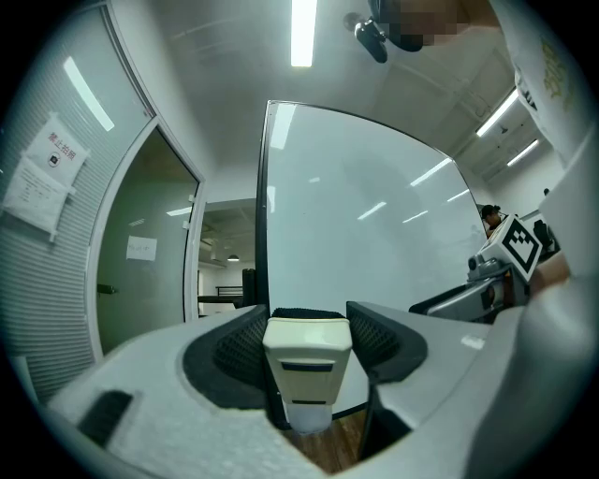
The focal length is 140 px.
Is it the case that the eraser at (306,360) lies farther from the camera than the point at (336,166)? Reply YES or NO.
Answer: NO
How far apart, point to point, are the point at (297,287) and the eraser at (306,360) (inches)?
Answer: ~6.6 inches
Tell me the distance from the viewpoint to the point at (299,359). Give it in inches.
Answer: ~2.4 inches
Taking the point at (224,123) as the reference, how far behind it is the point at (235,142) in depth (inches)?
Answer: ~9.8 inches
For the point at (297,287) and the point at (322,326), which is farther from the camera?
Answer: The point at (297,287)
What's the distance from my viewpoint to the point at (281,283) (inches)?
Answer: ~8.8 inches
